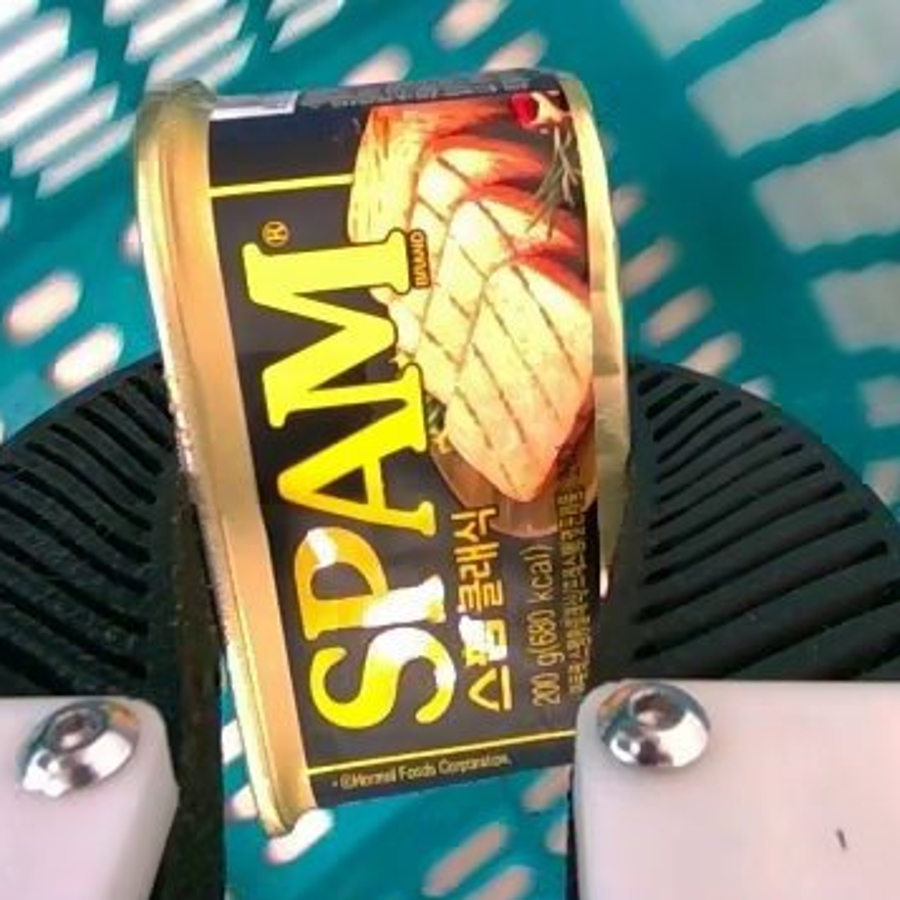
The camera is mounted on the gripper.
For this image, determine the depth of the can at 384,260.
Its depth is about 10.3 cm.

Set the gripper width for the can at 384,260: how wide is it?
Close to 4.7 cm.

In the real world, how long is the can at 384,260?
I'd guess 8.0 cm.

